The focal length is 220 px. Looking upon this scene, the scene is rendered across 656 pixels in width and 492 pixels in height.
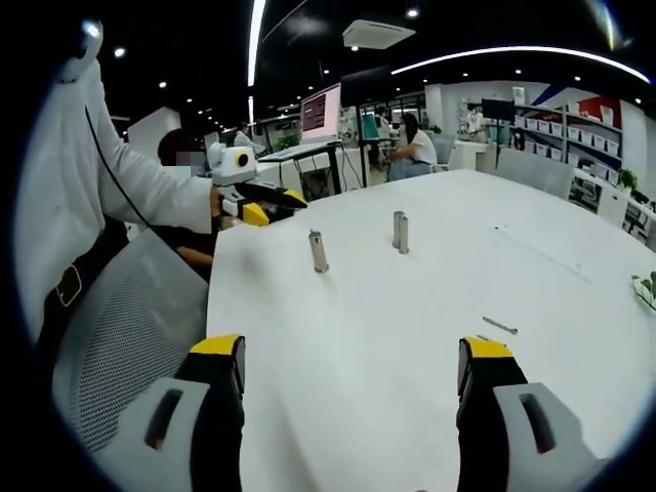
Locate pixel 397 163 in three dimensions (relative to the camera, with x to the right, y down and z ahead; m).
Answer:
(0.588, -0.880, 2.114)

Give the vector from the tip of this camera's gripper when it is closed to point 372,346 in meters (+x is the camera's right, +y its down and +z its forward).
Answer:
(0.030, 0.046, 0.090)

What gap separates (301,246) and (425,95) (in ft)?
21.258

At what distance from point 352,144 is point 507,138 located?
3178 millimetres

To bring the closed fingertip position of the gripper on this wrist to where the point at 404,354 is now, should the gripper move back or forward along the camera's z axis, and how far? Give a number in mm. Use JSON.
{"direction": "forward", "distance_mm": 75}

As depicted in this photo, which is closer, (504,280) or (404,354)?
(404,354)

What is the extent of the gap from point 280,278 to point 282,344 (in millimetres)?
139

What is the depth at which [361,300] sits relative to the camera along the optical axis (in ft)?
0.924

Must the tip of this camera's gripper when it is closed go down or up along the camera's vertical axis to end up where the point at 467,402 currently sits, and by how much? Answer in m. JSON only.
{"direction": "down", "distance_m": 0.030}

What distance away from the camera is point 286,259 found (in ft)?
1.311

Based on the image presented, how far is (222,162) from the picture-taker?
0.987 ft

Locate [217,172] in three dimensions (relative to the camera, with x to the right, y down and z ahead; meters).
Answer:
(-0.208, -0.126, 0.308)

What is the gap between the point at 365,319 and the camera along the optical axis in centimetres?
25.2

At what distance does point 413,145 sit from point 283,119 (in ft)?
13.740

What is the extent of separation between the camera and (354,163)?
213.0 cm

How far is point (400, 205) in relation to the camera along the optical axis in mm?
570

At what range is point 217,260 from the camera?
1.414ft

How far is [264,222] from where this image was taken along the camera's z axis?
0.958 feet

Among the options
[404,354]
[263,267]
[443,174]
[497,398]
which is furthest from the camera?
[443,174]

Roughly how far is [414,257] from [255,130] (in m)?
5.742

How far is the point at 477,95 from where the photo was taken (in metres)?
3.613

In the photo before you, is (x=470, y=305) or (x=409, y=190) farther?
(x=409, y=190)

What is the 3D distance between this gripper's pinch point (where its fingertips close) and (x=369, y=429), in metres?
0.096

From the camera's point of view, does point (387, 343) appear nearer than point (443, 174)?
Yes

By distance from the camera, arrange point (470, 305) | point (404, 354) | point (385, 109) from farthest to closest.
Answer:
1. point (385, 109)
2. point (470, 305)
3. point (404, 354)

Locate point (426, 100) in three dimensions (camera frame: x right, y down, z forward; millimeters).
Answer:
(2396, -4095, 4720)

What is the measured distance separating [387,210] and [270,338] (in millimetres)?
427
